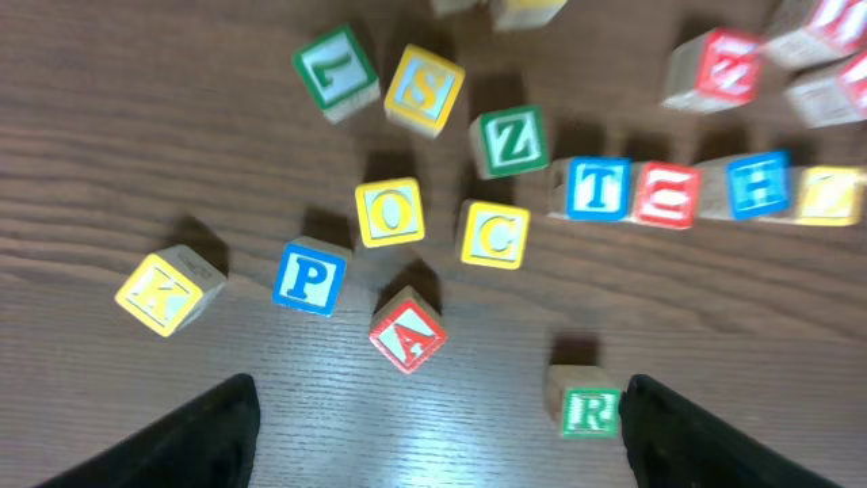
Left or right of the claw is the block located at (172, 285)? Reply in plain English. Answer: Confirmed: left.
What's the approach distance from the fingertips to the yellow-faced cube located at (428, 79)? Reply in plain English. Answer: Still 14.6 centimetres.
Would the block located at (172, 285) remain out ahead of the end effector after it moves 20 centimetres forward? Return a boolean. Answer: False
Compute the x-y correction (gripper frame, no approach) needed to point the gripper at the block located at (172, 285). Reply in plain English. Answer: Move 12.4 centimetres left and 3.6 centimetres down.
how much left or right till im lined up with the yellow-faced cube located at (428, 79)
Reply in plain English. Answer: Probably 0.3 centimetres left.
